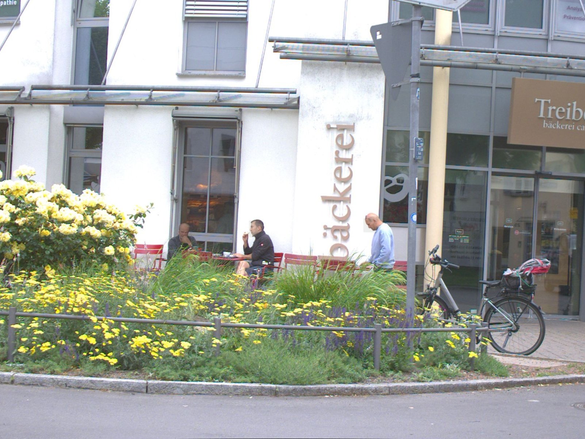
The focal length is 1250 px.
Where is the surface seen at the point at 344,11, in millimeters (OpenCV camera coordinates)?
(784, -3126, 18998)

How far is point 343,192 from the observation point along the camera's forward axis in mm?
18995

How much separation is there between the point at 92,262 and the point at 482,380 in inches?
174

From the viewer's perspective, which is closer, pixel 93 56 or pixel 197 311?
pixel 197 311

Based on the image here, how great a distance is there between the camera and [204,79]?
776 inches

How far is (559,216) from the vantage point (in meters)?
21.9

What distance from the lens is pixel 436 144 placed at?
768 inches

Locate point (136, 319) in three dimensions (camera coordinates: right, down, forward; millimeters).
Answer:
(-1253, 794, 10019)

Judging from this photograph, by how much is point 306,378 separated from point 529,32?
11.2 metres

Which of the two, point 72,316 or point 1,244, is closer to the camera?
point 72,316

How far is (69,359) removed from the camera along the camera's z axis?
982 centimetres

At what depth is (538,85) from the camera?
18.9 m

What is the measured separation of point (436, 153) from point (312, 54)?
2.47m

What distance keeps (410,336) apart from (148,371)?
243 cm

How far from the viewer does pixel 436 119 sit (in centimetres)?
1946

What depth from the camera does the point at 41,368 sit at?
31.4ft

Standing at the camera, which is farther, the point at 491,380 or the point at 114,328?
the point at 491,380

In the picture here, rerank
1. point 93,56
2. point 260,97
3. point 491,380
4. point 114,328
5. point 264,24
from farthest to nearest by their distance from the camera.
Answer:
point 93,56 → point 264,24 → point 260,97 → point 491,380 → point 114,328

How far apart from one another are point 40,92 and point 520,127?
787 cm

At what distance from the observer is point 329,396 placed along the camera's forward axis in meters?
9.83

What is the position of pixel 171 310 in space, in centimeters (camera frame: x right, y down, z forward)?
(-99, 74, 1019)

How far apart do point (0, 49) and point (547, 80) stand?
912 centimetres

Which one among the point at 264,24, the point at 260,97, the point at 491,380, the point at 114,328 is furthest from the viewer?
the point at 264,24
